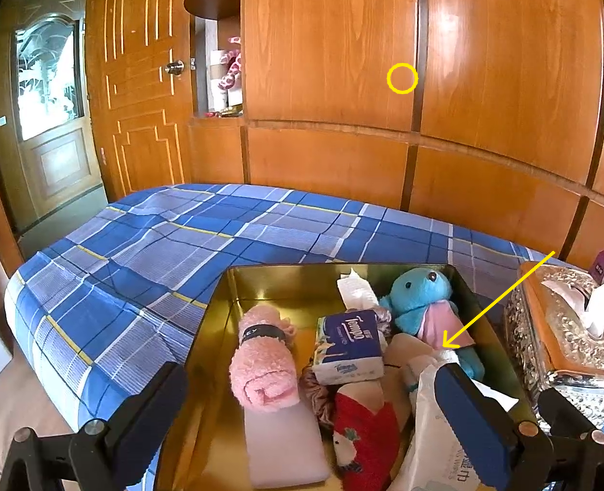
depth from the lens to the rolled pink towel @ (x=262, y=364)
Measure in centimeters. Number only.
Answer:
20.0
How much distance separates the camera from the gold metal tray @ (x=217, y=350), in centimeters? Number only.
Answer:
28.4
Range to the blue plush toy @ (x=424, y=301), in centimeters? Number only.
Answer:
28.1
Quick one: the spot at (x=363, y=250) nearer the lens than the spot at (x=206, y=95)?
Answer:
yes
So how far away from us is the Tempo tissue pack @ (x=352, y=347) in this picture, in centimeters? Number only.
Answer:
21.2
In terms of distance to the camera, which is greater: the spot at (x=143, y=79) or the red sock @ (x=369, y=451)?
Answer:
spot at (x=143, y=79)
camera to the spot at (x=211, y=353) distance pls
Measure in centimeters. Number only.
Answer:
27.0
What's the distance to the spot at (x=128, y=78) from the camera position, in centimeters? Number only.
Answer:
116.8
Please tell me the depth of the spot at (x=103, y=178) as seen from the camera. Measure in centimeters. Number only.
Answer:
165.1
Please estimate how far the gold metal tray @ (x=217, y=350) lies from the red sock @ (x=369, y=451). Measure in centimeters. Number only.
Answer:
18.4
